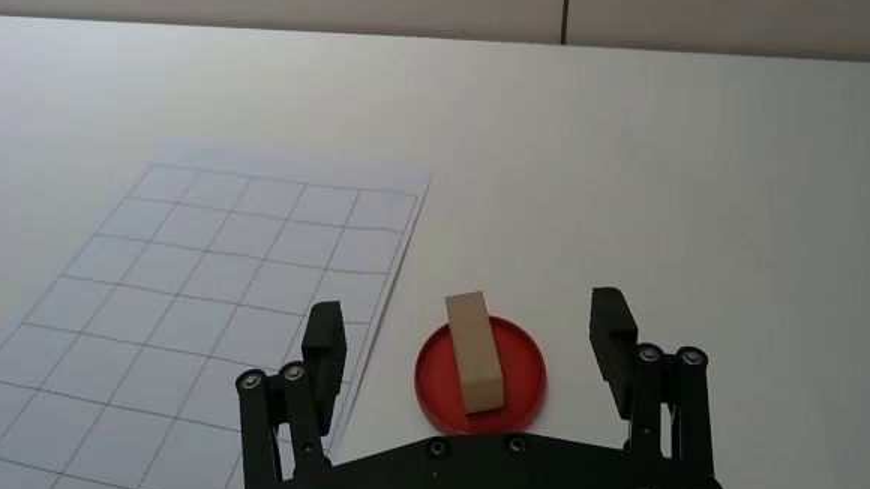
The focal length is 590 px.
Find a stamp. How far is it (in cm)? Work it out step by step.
Position in the image: (473, 351)
Edges: (465, 294), (487, 411)
Size in pixels = √((487 - 465)² + (411 - 294)²) = 119 px
Actual size ≈ 5.3 cm
Distance from the camera = focal length × actual size / size in pixels = 590 × 5.3 / 119 = 26.3 cm
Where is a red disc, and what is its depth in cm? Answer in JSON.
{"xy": [524, 381], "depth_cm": 28.6}
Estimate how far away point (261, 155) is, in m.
0.421
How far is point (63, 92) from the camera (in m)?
0.485
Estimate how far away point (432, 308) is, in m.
0.327
